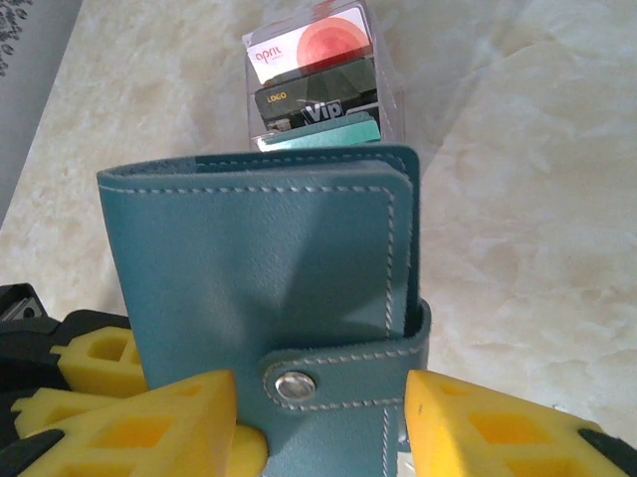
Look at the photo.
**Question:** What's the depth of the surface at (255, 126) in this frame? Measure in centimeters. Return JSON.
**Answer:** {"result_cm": 29.3}

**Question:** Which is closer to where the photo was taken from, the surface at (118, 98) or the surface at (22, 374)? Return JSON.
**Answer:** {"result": "surface at (22, 374)"}

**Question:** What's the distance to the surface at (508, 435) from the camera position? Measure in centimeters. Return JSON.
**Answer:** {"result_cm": 7.1}

